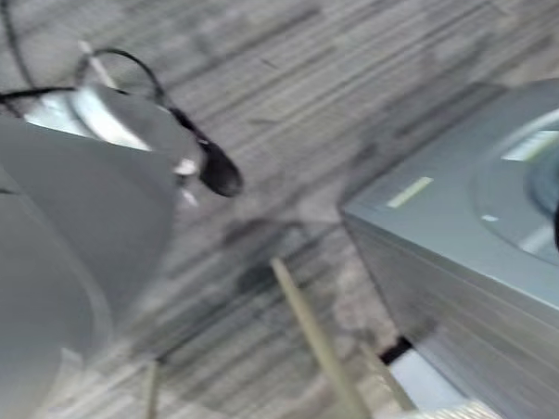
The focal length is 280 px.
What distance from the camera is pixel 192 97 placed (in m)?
0.635

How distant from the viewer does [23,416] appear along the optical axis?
97 millimetres

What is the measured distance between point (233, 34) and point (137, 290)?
2.046 ft

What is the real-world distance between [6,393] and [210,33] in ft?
2.221

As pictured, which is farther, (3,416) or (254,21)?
(254,21)

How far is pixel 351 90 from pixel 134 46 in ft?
1.616

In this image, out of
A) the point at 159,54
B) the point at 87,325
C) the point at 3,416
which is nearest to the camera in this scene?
the point at 3,416

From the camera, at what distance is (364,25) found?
696mm

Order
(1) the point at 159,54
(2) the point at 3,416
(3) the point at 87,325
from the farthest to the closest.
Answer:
(1) the point at 159,54, (3) the point at 87,325, (2) the point at 3,416

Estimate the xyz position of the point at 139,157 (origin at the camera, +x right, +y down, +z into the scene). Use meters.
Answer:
(-0.091, -0.034, 0.191)

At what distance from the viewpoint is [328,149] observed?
752 millimetres

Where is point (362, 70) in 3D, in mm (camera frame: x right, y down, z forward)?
(214, -353, 726)

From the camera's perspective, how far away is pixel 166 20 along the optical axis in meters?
0.585

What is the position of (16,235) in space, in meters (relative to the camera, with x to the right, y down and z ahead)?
(-0.091, 0.009, 0.101)

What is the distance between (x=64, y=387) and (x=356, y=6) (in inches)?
32.78

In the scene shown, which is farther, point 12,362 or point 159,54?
point 159,54

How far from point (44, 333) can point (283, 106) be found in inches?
26.28

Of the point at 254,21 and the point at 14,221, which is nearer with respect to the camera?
the point at 14,221

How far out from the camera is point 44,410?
10.8cm

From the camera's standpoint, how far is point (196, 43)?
0.610 m

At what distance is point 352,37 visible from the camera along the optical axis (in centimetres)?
69.7

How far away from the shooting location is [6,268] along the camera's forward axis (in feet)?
0.312

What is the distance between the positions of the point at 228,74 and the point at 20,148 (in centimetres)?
59.7
